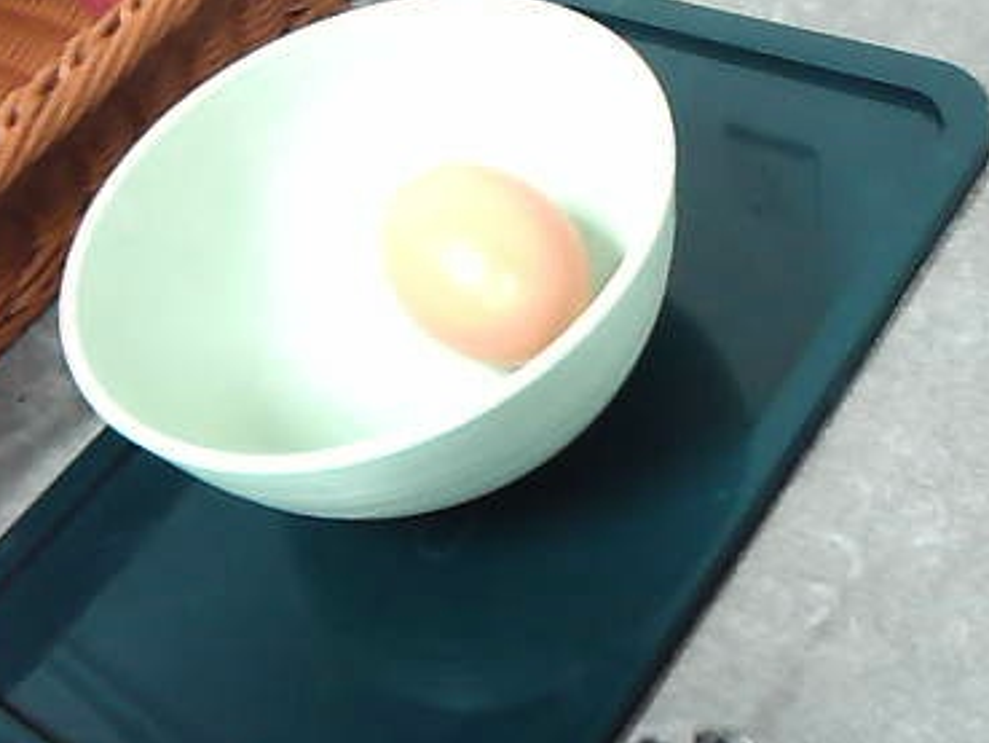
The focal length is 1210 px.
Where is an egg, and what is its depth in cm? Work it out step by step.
Position in the image: (491, 264)
Endpoints: (418, 324), (545, 197)
Apparent size = √((545 − 418)² + (324 − 197)²) = 180 px
Actual size ≈ 4.0 cm
Distance from the camera = focal length × actual size ÷ apparent size = 1210 × 4.0 ÷ 180 = 26.9 cm
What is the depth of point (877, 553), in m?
0.256
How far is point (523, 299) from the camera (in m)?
0.257
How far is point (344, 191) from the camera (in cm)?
29.8
